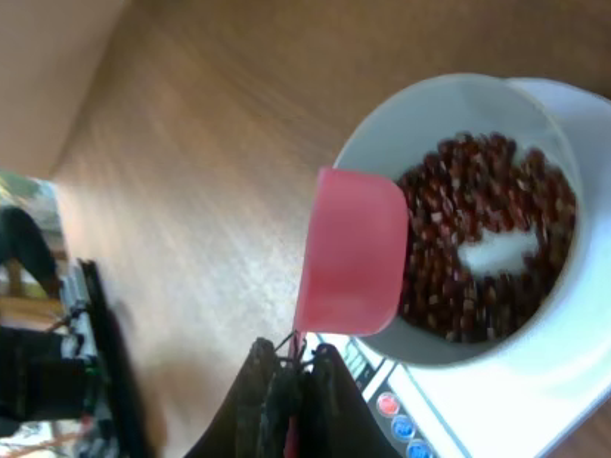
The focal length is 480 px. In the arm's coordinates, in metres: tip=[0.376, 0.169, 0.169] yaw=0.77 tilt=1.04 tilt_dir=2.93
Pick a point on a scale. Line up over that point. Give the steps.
Scale: at (453, 411)
Going straight down, the gripper lands at: (553, 374)
Gap right in the image: about -0.053 m
Gap up in the image: about -0.016 m
Image right, in the arm's axes = (cos(yaw), sin(yaw)) = (cos(0.77), sin(0.77)) = (0.718, 0.696)
Image up, in the arm's axes = (-sin(yaw), cos(yaw)) = (-0.696, 0.718)
Move = gap right * image right + gap up * image up = -0.053 * (0.718, 0.696) + (-0.016) * (-0.696, 0.718) = (-0.027, -0.048) m
New position = tip + move = (0.376, 0.169) + (-0.027, -0.048) = (0.349, 0.121) m
Length of the move = sqrt((-0.027)^2 + (-0.048)^2) = 0.055 m
Lined up to begin with (within 0.02 m)? 0.055 >= 0.02, so no
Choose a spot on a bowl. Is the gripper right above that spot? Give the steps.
Bowl: at (453, 104)
Going straight down, the gripper lands at: (553, 374)
Gap right in the image: about -0.011 m
Gap up in the image: about 0.112 m
Image right, in the arm's axes = (cos(yaw), sin(yaw)) = (cos(0.77), sin(0.77)) = (0.718, 0.696)
Image up, in the arm's axes = (-sin(yaw), cos(yaw)) = (-0.696, 0.718)
Move = gap right * image right + gap up * image up = -0.011 * (0.718, 0.696) + 0.112 * (-0.696, 0.718) = (-0.086, 0.073) m
New position = tip + move = (0.376, 0.169) + (-0.086, 0.073) = (0.290, 0.242) m
Length of the move = sqrt((-0.086)^2 + 0.073^2) = 0.113 m
Lined up (within 0.02 m)? 0.113 >= 0.02, so no
